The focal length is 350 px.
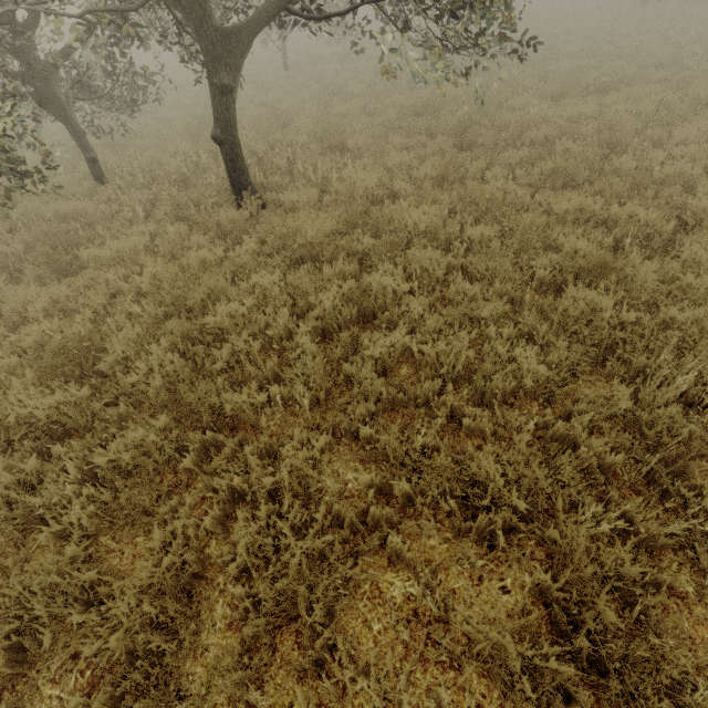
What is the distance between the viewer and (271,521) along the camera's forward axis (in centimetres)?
272

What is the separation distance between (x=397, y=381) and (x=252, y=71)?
954 inches

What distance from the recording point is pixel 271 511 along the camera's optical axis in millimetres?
2830

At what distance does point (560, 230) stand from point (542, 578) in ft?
14.6

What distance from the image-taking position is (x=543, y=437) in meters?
3.26

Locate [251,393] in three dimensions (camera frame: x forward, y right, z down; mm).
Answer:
(3555, -1028, 394)

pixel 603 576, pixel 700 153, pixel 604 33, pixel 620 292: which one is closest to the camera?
pixel 603 576

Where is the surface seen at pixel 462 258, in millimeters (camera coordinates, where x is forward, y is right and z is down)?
(5113, 1574, -1382)

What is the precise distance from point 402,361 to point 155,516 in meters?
2.84

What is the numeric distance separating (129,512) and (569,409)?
403 cm

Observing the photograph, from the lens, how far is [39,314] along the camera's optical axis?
15.2 ft

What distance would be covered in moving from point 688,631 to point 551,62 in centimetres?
1872

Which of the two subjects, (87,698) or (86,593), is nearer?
(87,698)

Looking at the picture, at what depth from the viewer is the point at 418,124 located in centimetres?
877

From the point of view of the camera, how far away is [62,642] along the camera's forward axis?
7.59 ft

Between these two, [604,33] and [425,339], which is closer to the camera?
[425,339]

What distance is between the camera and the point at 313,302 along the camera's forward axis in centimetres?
445

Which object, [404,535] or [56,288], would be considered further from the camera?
[56,288]

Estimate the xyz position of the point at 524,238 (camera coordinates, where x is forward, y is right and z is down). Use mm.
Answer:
(4840, 2337, -1581)

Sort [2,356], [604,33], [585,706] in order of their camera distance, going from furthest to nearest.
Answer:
[604,33] > [2,356] > [585,706]

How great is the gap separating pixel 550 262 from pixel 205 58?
5843mm

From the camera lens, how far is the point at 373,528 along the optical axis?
9.36 ft

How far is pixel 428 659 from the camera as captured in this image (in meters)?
2.26
